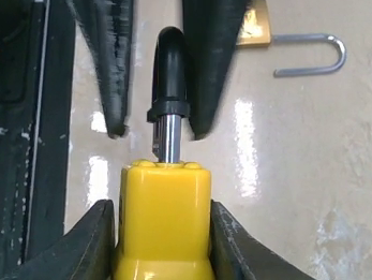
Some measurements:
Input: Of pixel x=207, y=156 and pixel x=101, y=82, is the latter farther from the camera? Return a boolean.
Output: false
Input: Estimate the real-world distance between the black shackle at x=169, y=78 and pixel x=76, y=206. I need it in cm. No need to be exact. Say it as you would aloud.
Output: thirty-three centimetres
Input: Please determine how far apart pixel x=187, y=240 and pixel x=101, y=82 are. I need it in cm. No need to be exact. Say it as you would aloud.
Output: five centimetres
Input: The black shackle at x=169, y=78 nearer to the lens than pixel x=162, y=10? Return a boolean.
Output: true
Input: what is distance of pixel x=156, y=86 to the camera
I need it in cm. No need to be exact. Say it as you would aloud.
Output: twelve centimetres
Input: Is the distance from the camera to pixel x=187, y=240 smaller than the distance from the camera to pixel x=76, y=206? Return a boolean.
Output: true
